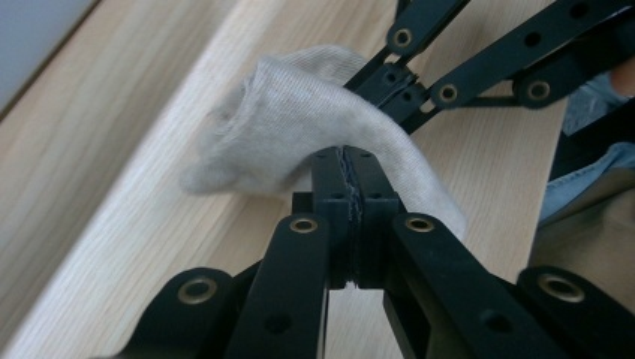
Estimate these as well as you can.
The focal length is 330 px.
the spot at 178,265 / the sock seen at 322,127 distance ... 77 mm.
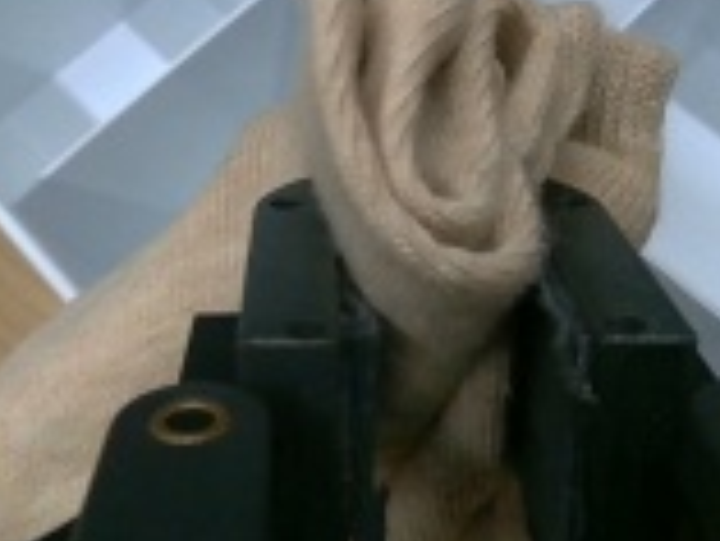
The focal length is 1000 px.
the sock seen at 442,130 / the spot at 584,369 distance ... 24 mm.
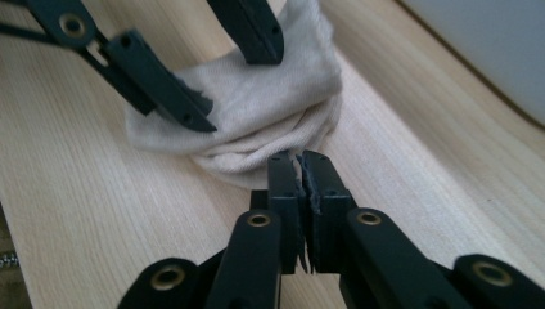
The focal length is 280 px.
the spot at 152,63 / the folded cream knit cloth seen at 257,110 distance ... 35 mm.
